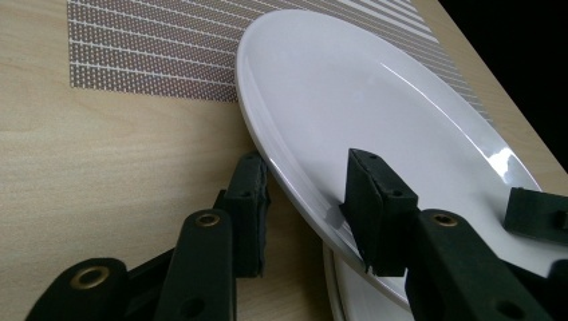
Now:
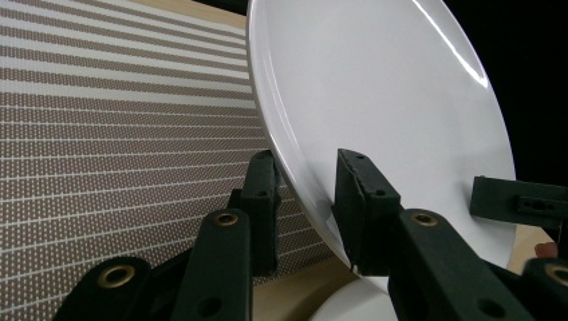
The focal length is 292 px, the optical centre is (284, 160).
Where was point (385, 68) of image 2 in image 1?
out of view
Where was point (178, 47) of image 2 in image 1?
out of view
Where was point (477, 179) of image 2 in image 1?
moved
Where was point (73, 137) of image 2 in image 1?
out of view
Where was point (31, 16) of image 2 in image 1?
out of view
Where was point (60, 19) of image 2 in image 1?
out of view
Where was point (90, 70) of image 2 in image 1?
out of view
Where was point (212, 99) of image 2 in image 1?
out of view
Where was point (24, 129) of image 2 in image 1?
out of view
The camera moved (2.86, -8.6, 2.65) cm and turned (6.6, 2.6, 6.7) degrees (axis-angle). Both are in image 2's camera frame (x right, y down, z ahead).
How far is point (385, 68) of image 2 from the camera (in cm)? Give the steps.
Same point in image 1: out of view, so can't triangulate
Depth ≈ 16.8 cm
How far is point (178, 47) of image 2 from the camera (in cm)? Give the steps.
Same point in image 1: out of view, so can't triangulate
Depth ≈ 28.0 cm
